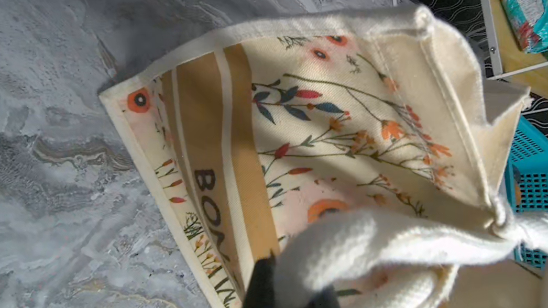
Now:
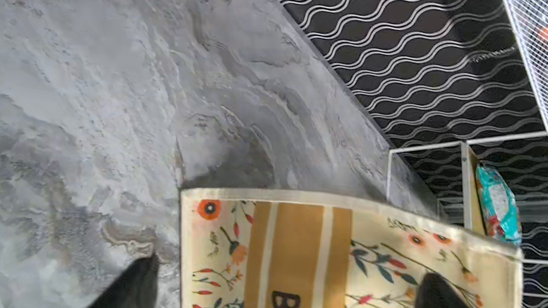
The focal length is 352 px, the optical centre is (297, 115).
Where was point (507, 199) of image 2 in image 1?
out of view
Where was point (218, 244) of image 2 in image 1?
[160, 131]
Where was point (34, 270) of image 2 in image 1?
out of view
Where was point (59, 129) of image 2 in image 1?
out of view
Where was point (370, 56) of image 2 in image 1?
out of view
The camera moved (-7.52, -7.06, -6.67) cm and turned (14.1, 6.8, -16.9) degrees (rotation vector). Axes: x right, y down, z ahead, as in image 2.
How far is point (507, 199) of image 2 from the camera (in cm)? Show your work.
In image 1: out of view, so can't triangulate
Estimated depth ≈ 66.9 cm
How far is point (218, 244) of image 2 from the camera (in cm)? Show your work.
In image 1: (160, 131)
Lens distortion: small, but non-square pixels can throw off triangulation
Estimated depth ≈ 32.4 cm
